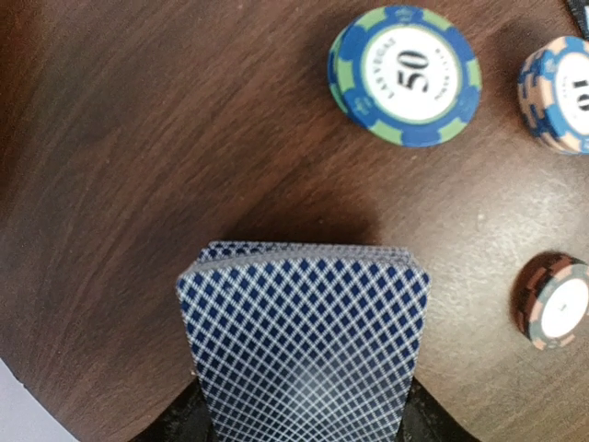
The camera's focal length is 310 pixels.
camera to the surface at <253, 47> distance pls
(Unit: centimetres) About 8.6 centimetres.
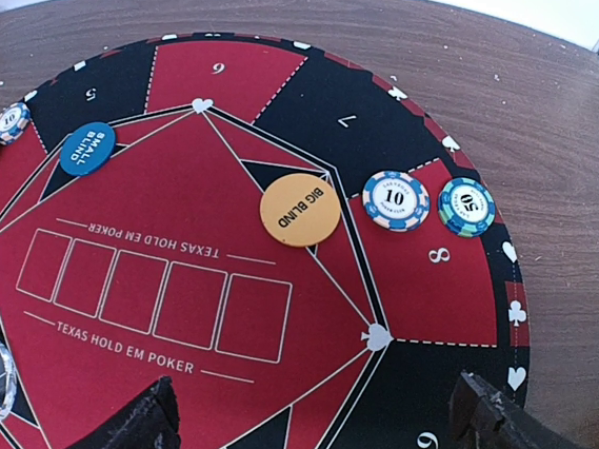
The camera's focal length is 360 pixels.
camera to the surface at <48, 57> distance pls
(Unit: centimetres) About 29.1 centimetres.
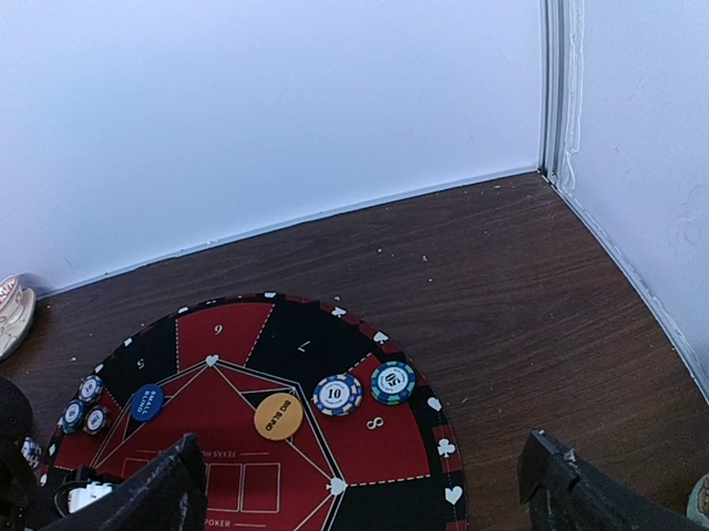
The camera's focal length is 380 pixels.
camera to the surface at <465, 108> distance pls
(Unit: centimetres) About 48.3 centimetres.
